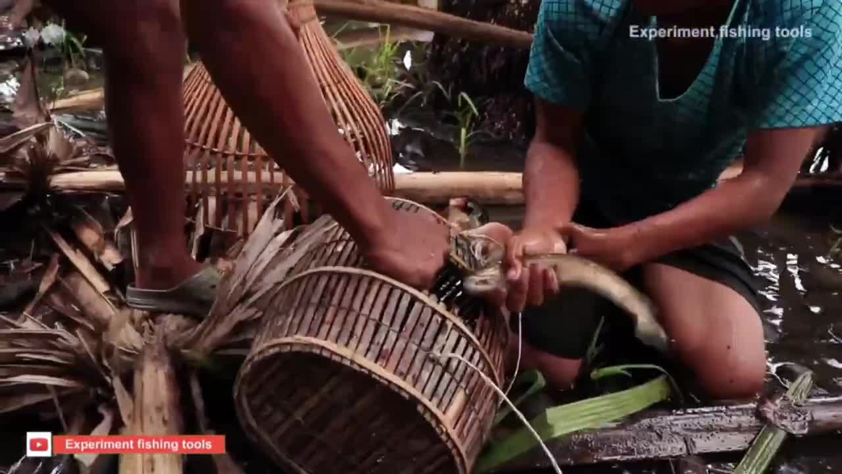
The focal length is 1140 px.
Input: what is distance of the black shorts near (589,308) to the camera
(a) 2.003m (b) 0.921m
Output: (a)
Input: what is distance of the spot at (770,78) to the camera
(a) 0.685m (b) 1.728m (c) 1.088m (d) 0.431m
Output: (b)
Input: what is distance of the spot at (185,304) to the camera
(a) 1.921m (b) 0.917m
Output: (a)
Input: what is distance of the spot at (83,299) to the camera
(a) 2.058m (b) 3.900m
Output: (a)
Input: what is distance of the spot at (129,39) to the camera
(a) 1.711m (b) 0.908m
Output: (a)
